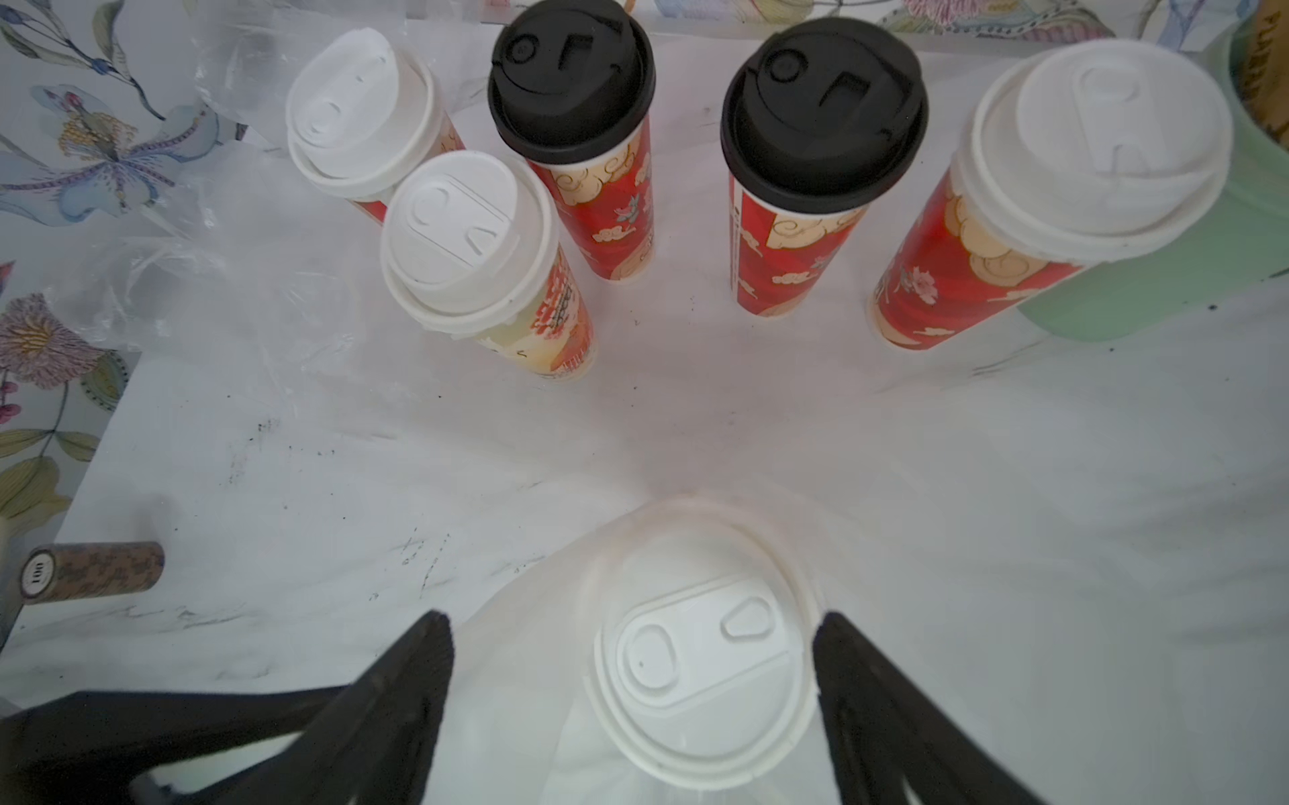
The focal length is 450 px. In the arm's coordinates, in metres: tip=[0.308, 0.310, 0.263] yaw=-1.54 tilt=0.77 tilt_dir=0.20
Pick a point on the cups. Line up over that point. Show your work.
Cups: pixel (824, 104)
Spot straight below the gripper: (663, 599)
Gap right in the image ≈ 0.073 m
Gap up in the image ≈ 0.186 m
Image right, in the arm's axes = (cos(yaw), sin(yaw)) = (cos(-1.54), sin(-1.54)) = (0.031, -1.000)
Image up, in the arm's axes = (-sin(yaw), cos(yaw)) = (1.000, 0.031)
Move = gap right × image right + gap up × image up = 0.073 × (0.031, -1.000) + 0.186 × (1.000, 0.031) = (0.188, -0.067) m
New position = tip + move = (0.308, 0.310) + (0.188, -0.067) = (0.496, 0.243) m
Length of the move = √(0.188² + (-0.067)²) = 0.200 m
Lined up before moving (within 0.02 m)? 0.200 ≥ 0.02, so no
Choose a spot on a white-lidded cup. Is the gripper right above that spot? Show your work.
White-lidded cup: pixel (697, 669)
Spot straight below the gripper: (663, 599)
Gap right in the image ≈ 0.011 m
Gap up in the image ≈ -0.019 m
Image right, in the arm's axes = (cos(yaw), sin(yaw)) = (cos(-1.54), sin(-1.54)) = (0.031, -1.000)
Image up, in the arm's axes = (-sin(yaw), cos(yaw)) = (1.000, 0.031)
Move = gap right × image right + gap up × image up = 0.011 × (0.031, -1.000) + (-0.019) × (1.000, 0.031) = (-0.019, -0.012) m
New position = tip + move = (0.308, 0.310) + (-0.019, -0.012) = (0.289, 0.298) m
Length of the move = √((-0.019)² + (-0.012)²) = 0.022 m
Lined up (within 0.02 m)? 0.022 ≥ 0.02, so no
